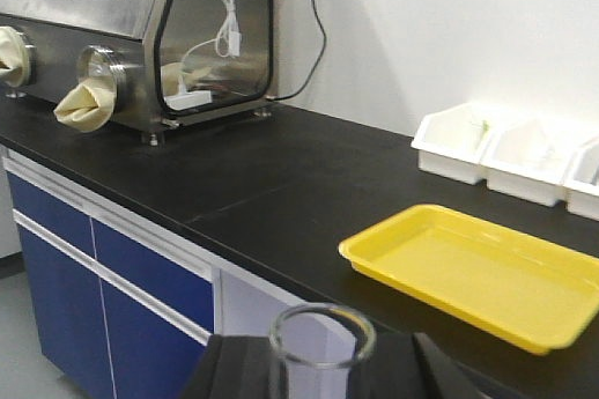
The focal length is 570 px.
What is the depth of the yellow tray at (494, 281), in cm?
77.7
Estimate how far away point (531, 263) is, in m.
0.884
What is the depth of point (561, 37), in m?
1.198
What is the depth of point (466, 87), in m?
1.368
